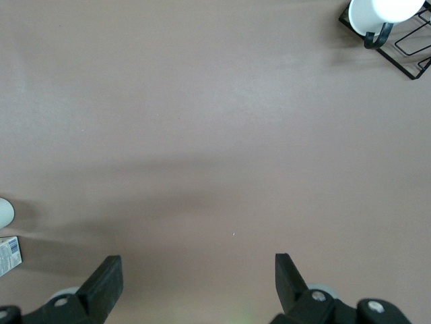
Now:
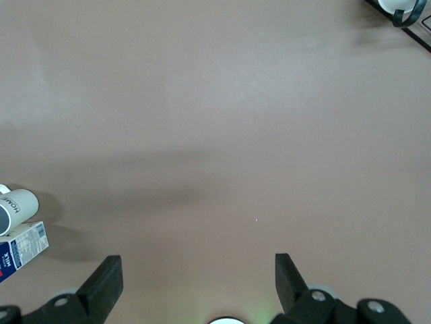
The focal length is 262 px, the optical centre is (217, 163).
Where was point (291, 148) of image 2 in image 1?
[269, 162]
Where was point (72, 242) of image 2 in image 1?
[48, 252]
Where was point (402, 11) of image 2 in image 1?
[372, 33]
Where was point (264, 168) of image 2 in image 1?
[242, 182]
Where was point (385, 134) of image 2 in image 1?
[362, 151]
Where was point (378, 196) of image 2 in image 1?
[356, 213]
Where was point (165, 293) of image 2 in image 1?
[141, 306]
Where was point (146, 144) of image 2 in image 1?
[125, 155]
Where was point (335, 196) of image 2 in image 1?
[313, 212]
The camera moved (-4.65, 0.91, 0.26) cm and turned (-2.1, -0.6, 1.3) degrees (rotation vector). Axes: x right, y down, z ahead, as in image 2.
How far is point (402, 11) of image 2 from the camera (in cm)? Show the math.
In image 1: (372, 33)
Lens distortion: small
With the camera's turn undone = (372, 33) rotated by (2.1, 0.6, -1.3) degrees = (376, 16)
Parallax in x = 376 - 402 = -26 px
Pixels from centre = 376 - 217 = 159 px
Depth = (focal length · move right - pixels from centre · move ahead) / parallax = (262 · (-4.65) - 159 · 0.26) / (-26) = (-1218.3 - 41.34) / (-26) = -1259.64 / (-26) = 48.4 cm
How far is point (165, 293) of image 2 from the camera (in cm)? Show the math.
In image 1: (141, 306)
Lens distortion: small
With the camera's turn undone = (141, 306) rotated by (2.1, 0.6, -1.3) degrees = (148, 295)
Parallax in x = 148 - 165 = -17 px
Pixels from centre = 148 - 217 = -69 px
Depth = (focal length · move right - pixels from centre · move ahead) / parallax = (262 · (-4.65) - (-69) · 0.26) / (-17) = (-1218.3 - (-17.94)) / (-17) = -1200.36 / (-17) = 70.6 cm
